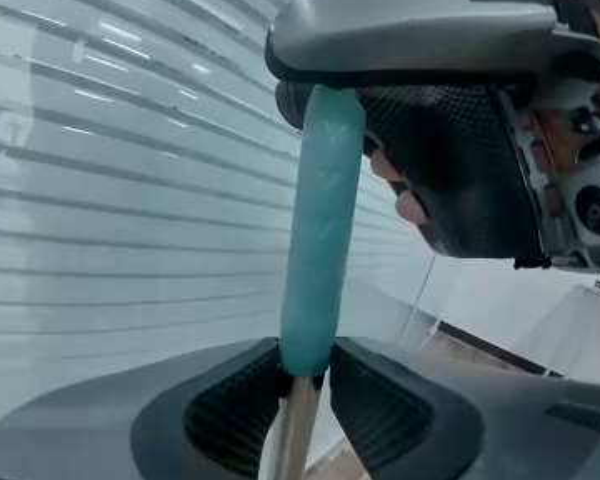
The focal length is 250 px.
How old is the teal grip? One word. Unknown
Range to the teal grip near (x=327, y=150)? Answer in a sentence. I'd say 3.1in.
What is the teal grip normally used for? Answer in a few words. Holding a tool by hand
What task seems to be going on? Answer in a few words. Handing over a handled tool
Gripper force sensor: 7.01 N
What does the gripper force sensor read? The gripper force sensor reads 7.01 N.
